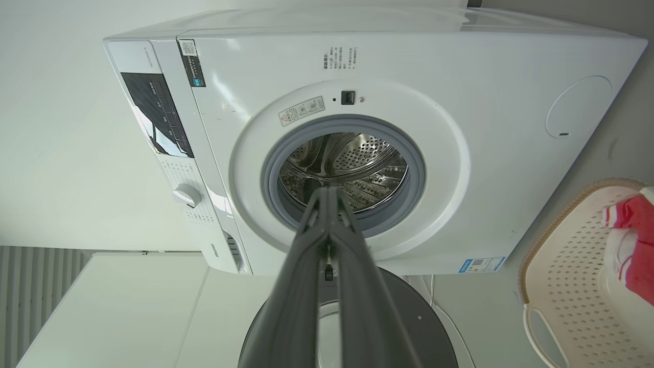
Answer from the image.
Question: Checking: how far is the surface at (535, 136) from the surface at (342, 153), in cm? Leave out the unit.
Answer: 57.0

Question: From where the camera sits, does the surface at (535, 136) lie nearer than the surface at (192, 313)? (Y/N)
Answer: Y.

Question: Camera distance of the surface at (236, 198), in cm? Leave out the unit.
Answer: 53.7

Question: Distance from camera: which is greater, the surface at (376, 239) or the surface at (342, 153)?
Answer: surface at (342, 153)

Question: Camera distance of the surface at (340, 81), in cm? Leave out the unit.
Answer: 39.2

Question: What depth does the camera see the surface at (194, 285) at, in cm? Leave out the unit.
Answer: 142.0

Question: Give me the direct distance from the surface at (192, 313) to the surface at (236, 198). [cm] Leave out the unit.
Answer: 109.3

Question: How long would a straight line from the surface at (194, 285) to the surface at (376, 239) be, in cm? Leave out the unit.
Answer: 124.6

